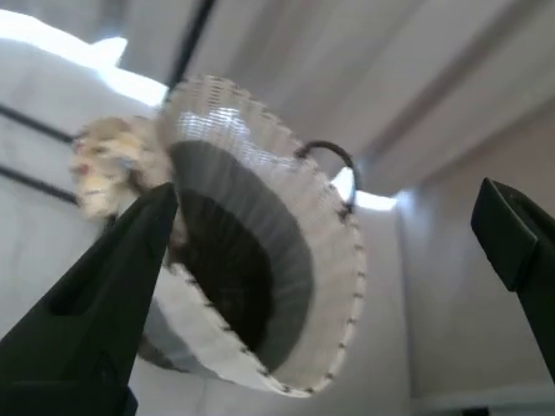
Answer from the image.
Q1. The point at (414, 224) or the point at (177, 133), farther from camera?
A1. The point at (414, 224)

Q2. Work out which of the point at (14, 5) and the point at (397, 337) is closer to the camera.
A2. The point at (14, 5)

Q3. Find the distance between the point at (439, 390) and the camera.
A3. 108.6 centimetres

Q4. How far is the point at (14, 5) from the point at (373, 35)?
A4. 89.7 centimetres

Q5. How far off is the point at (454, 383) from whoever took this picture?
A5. 106.2 centimetres

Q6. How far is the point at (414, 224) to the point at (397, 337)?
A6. 40.1 centimetres

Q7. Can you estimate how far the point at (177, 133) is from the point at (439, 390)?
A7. 96.7 centimetres

